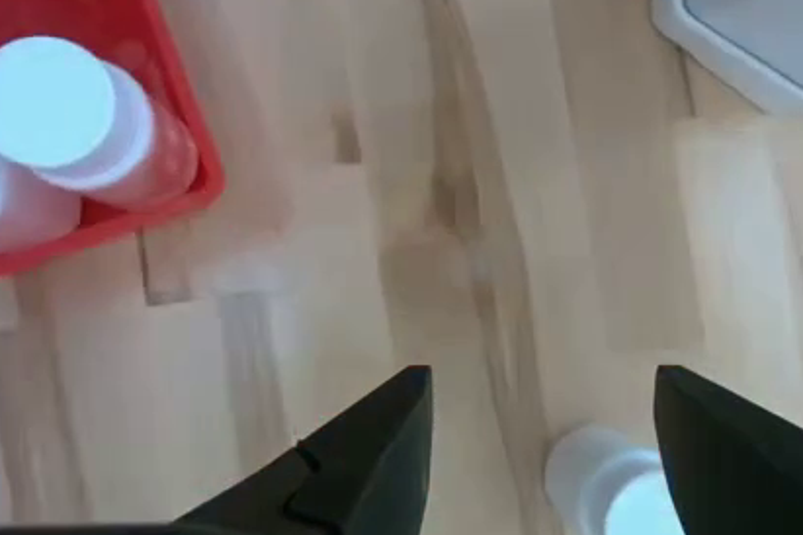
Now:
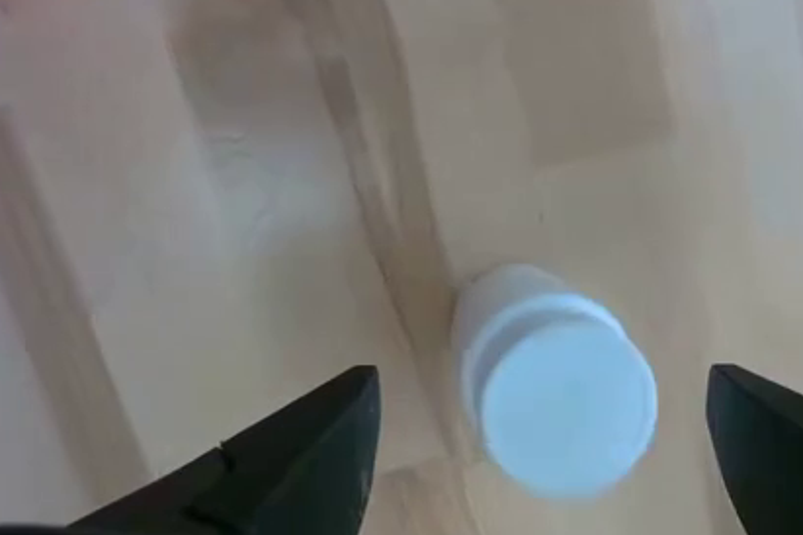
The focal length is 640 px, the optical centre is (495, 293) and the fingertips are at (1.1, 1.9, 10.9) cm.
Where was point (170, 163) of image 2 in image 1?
[367, 337]
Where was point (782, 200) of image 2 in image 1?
[778, 388]
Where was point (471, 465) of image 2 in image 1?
out of view
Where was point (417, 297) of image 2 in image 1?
[522, 445]
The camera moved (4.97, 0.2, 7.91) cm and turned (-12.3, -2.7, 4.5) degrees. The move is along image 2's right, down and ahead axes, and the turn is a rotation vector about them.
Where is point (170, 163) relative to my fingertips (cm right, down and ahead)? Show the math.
In image 1: (367, 337)
Lens distortion: small
Without the rotation = (367, 337) rotated by (12.3, 2.7, -4.5) degrees = (396, 208)
Disparity in x = 396 − 170 = 226 px
Pixels from centre = 396 − 495 = -99 px
Depth = (focal length × move right − pixels from centre × move ahead) ÷ disparity = (640 × 4.97 − (-99) × 7.91) ÷ 226 = (3180.8 − (-783.09)) ÷ 226 = 3963.89 ÷ 226 = 17.5 cm
Right of the camera = (x − centre x) × depth ÷ focal length = (170 − 495) × 17.5 ÷ 640 = -8.9 cm
Down from the camera = (y − centre y) × depth ÷ focal length = (163 − 293) × 17.5 ÷ 640 = -3.6 cm
Offset = (right, down, depth) − fingertips = (-8.9, -3.6, 17.5) − (1.1, 1.9, 10.9) = (-10.0, -5.5, 6.6) cm
Between the fingers? no
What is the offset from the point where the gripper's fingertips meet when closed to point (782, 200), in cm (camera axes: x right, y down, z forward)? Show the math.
In image 1: (778, 388)
Lens distortion: small
Without the rotation = (778, 388) rotated by (12.3, 2.7, -4.5) degrees = (815, 226)
Disparity in x = 815 − 782 = 33 px
Pixels from centre = 815 − 495 = 320 px
Depth = (focal length × move right − pixels from centre × move ahead) ÷ disparity = (640 × 4.97 − 320 × 7.91) ÷ 33 = (3180.8 − 2531.2) ÷ 33 = 649.6 ÷ 33 = 19.7 cm
Right of the camera = (x − centre x) × depth ÷ focal length = (782 − 495) × 19.7 ÷ 640 = 8.8 cm
Down from the camera = (y − centre y) × depth ÷ focal length = (200 − 293) × 19.7 ÷ 640 = -2.9 cm
Offset = (right, down, depth) − fingertips = (8.8, -2.9, 19.7) − (1.1, 1.9, 10.9) = (7.7, -4.8, 8.8) cm
Between the fingers? no
